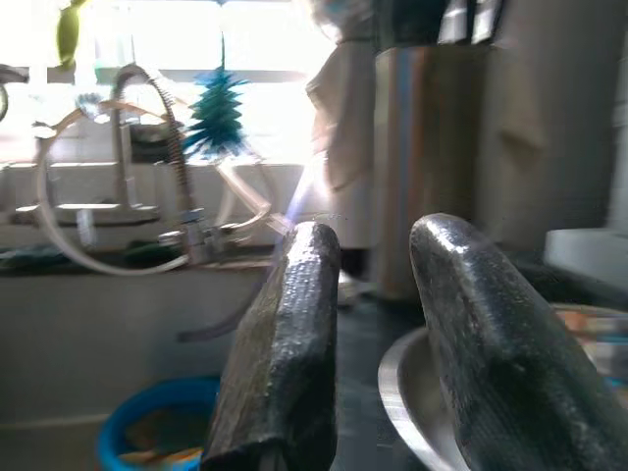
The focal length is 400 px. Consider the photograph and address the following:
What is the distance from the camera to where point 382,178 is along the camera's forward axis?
0.37 meters

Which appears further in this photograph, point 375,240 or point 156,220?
point 156,220

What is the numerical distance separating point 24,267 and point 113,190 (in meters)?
0.14

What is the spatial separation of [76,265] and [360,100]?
0.41m

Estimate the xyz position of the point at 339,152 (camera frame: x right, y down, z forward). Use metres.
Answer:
(0.034, -0.083, 0.429)

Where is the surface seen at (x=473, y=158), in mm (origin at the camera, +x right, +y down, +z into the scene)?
(147, -62, 342)

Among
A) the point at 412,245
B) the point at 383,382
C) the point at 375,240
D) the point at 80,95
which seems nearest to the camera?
the point at 412,245

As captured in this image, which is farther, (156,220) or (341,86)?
(156,220)

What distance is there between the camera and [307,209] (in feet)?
1.80

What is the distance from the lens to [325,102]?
0.44m

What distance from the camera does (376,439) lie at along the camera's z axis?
20.4cm

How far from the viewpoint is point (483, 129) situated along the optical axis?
338 mm

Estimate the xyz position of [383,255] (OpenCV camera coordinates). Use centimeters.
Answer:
(7.2, 2.7, 37.1)

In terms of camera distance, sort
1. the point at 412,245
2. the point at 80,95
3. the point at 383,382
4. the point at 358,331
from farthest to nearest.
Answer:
the point at 80,95, the point at 358,331, the point at 383,382, the point at 412,245

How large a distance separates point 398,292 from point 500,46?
0.778ft

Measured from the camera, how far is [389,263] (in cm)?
36.8

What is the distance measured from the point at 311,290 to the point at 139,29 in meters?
0.66

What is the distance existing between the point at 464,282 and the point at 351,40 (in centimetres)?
41.8

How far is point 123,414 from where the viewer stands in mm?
490

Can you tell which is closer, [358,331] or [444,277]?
[444,277]

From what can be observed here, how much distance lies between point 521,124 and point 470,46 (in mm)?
156

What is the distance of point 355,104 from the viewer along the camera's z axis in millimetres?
418

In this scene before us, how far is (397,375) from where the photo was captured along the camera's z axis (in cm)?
20.4
